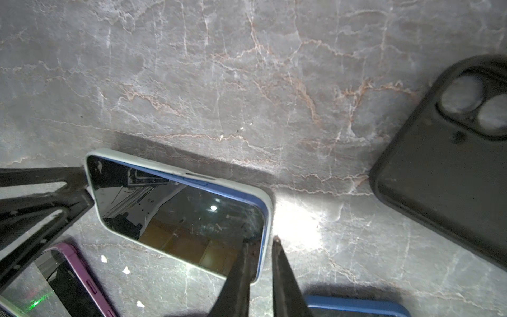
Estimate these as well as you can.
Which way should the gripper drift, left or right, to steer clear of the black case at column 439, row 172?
Left.
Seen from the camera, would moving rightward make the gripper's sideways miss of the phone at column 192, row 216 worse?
Yes.
